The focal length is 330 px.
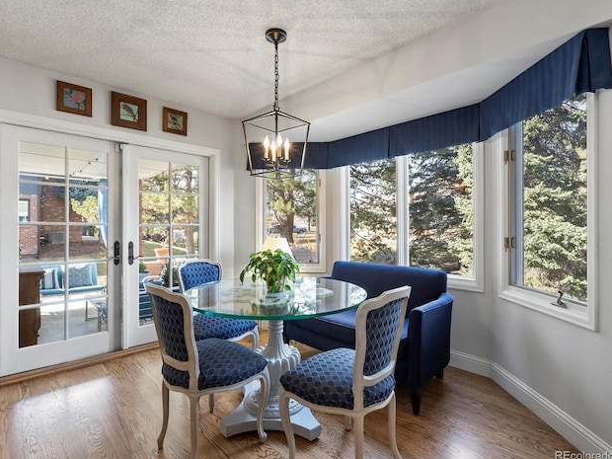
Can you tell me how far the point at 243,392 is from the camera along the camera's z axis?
2.37 m

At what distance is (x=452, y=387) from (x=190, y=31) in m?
3.16

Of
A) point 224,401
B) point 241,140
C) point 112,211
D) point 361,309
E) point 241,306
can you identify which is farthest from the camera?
point 241,140

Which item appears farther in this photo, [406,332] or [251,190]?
[251,190]

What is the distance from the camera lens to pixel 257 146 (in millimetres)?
3820

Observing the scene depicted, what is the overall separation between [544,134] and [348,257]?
2101mm

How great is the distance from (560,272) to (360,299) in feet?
4.21

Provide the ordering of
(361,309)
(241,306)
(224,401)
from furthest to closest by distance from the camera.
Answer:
(224,401), (241,306), (361,309)

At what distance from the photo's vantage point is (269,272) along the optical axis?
2094 mm

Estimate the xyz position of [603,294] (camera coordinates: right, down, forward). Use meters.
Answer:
(1.51, 0.33, 1.68)

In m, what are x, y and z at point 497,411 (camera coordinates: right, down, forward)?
(1.25, 1.19, 2.18)

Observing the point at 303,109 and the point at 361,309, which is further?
the point at 303,109

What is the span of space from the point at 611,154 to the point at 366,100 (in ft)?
5.13

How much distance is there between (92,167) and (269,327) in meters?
2.29

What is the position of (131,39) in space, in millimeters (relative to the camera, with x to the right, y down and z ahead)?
(-1213, -1320, 2264)

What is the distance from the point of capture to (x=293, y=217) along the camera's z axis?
3939 mm

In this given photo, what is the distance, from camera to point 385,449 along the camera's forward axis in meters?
1.81

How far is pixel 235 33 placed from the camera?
2.17 m

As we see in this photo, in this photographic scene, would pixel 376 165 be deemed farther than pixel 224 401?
Yes

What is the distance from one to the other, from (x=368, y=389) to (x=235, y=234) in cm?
279

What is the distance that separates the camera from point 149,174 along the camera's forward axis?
334 centimetres

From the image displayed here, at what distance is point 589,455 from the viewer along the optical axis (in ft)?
5.64

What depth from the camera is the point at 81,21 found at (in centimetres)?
205
